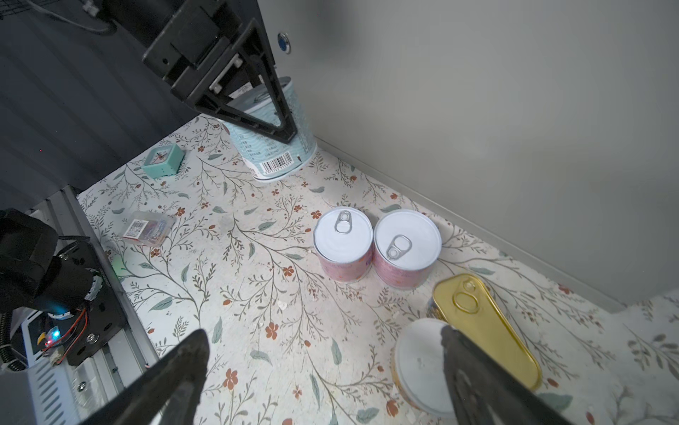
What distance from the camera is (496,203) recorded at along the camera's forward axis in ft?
0.90

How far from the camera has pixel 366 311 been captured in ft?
0.97

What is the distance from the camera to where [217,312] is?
1.057 feet

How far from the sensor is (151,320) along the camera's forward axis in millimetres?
328

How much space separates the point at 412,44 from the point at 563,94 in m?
0.13

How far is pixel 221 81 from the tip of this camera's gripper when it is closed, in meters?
0.16

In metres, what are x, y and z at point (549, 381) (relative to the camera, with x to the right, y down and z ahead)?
(0.220, 0.162, 0.235)

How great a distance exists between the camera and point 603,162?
18.5 cm

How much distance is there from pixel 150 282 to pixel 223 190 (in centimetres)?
18.0

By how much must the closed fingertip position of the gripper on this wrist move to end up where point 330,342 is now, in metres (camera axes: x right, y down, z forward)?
(0.006, 0.100, 0.188)

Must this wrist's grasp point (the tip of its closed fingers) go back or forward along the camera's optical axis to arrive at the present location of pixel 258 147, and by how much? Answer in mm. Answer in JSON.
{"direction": "forward", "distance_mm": 109}

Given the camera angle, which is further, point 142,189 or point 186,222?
point 142,189

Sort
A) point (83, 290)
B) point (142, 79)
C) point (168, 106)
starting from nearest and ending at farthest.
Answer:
point (83, 290), point (142, 79), point (168, 106)

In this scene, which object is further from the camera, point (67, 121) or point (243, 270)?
point (67, 121)

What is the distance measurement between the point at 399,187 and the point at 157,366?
1.179 ft

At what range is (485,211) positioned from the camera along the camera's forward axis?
0.962 ft

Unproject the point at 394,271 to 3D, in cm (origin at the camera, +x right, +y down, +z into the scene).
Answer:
(7.7, 6.9, 27.1)

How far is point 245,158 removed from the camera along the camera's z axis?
0.726ft

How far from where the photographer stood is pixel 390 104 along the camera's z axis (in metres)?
0.29

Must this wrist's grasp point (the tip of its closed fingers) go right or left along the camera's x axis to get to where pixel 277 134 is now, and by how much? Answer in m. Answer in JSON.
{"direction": "left", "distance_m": 0.040}

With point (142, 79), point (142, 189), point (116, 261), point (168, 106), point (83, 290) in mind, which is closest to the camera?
point (83, 290)

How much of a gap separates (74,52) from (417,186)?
673 millimetres

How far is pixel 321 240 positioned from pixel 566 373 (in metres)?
0.28

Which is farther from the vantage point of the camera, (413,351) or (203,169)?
(203,169)

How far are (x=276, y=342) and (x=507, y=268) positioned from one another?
302 millimetres

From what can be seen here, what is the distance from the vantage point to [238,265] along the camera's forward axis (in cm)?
35.9

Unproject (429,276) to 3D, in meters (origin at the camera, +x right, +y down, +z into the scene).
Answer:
(0.133, 0.084, 0.308)
